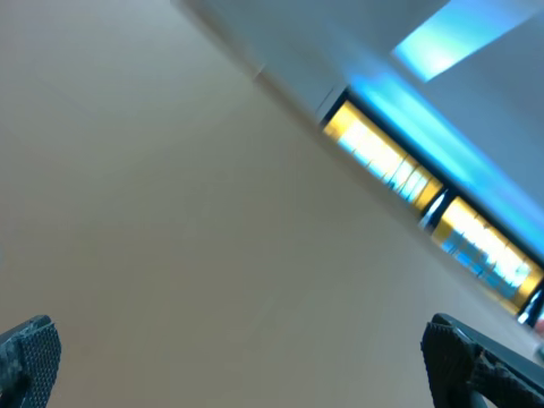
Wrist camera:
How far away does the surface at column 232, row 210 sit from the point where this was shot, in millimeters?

The camera is 615 mm from the surface at column 232, row 210.

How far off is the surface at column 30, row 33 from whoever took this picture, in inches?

20.3 in, roughly.

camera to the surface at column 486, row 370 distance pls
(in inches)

It's 2.9 in away.

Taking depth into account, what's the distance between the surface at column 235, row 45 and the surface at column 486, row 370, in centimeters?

Best guess: 60.3 cm.

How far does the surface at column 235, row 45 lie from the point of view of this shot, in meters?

0.593 m.

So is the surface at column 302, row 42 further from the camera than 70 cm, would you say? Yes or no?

Yes.

